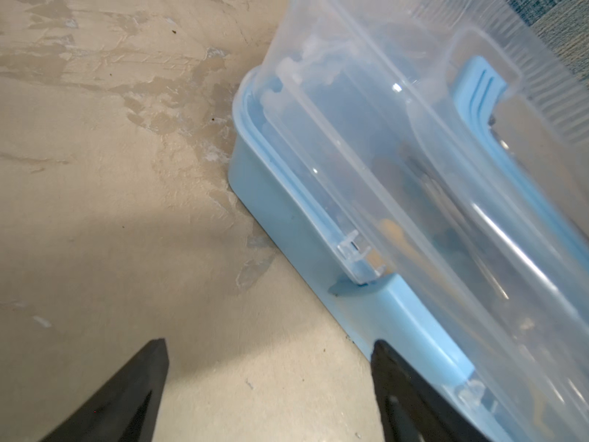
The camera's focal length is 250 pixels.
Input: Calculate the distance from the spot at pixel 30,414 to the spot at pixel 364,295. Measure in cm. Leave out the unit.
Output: 16.7
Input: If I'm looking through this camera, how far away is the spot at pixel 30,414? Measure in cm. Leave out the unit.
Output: 10.7
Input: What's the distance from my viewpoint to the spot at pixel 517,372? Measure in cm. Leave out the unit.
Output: 10.6
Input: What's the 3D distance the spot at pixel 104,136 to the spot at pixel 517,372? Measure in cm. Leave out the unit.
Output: 24.9
